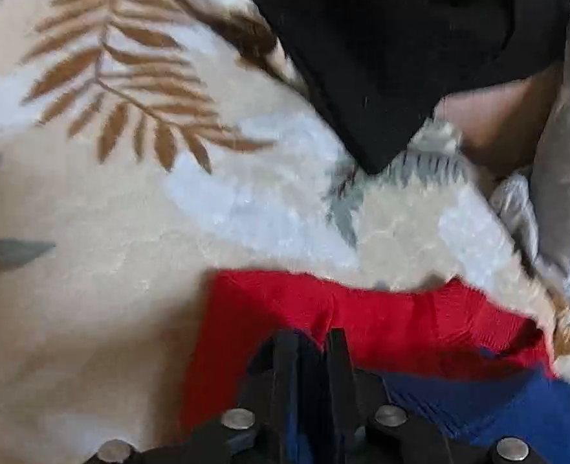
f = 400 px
1. Estimate the distance from the camera to the spot at pixel (278, 279). (in centimeters) Roughly is fine. Say it as you would aloud.
seventeen centimetres
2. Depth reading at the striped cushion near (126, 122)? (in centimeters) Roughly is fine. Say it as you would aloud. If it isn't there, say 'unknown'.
unknown
3. Let me know the depth of the leaf-print blanket near (59, 194). (in centimeters) Roughly is fine. Say it as you would aloud. If it isn't there, say 'unknown'.
fifteen centimetres
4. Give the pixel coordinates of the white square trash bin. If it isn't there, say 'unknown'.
unknown
